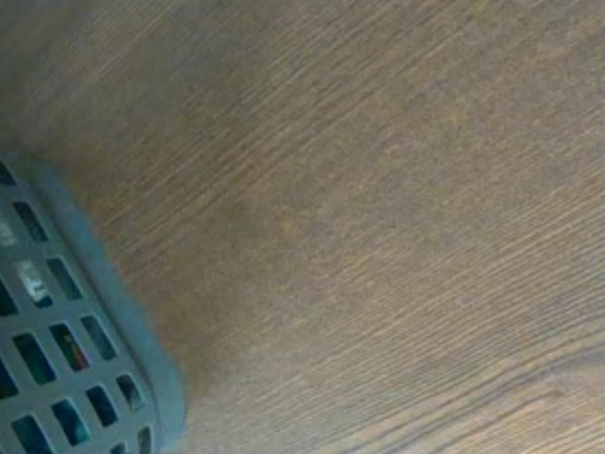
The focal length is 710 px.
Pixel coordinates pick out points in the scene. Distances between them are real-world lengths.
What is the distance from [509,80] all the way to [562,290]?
10.1 cm

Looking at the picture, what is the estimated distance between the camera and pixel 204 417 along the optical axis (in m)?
0.419

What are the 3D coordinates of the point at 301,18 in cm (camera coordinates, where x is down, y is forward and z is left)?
(-10.6, 36.4, 0.0)

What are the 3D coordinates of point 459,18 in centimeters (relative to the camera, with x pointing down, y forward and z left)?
(-9.8, 32.9, -7.4)

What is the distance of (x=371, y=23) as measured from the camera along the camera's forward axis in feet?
1.141

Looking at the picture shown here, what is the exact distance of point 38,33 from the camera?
17.30 inches

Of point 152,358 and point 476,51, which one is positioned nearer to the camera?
point 476,51

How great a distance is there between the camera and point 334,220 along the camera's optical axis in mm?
369

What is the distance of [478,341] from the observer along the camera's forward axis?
34.2 cm

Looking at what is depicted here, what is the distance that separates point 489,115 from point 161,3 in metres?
0.193

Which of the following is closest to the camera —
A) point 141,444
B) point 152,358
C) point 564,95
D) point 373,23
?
point 564,95

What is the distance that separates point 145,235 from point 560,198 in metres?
0.233

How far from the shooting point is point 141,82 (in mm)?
411

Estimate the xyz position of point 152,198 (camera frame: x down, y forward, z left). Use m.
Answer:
(-0.016, 0.417, 0.084)

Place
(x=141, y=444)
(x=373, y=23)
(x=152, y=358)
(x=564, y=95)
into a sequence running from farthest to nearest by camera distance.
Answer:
1. (x=152, y=358)
2. (x=141, y=444)
3. (x=373, y=23)
4. (x=564, y=95)

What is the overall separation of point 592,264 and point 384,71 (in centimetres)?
13.6

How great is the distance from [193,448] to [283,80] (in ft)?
0.720

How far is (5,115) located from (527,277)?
330 mm

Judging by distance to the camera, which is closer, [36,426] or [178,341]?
[36,426]

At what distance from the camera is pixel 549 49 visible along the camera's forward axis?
1.024 ft

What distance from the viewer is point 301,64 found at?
367 millimetres

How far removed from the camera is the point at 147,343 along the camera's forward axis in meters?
0.423

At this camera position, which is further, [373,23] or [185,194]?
[185,194]
